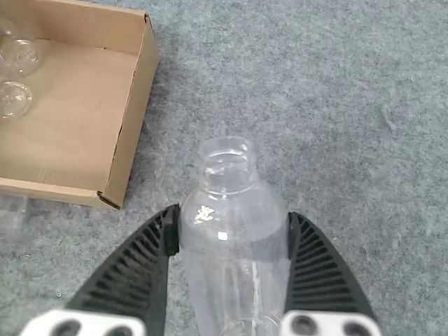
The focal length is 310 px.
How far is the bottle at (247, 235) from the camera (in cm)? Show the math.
Actual size ≈ 4.6 cm
Edges: (180, 239), (286, 234)
Size in the image = √((286 - 180)² + (239 - 234)²) = 106 px
Distance from the camera = focal length · actual size / size in the image = 310 · 4.6 / 106 = 13.5 cm
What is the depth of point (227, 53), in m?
0.321
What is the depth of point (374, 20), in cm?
34.4
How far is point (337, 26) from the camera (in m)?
0.339
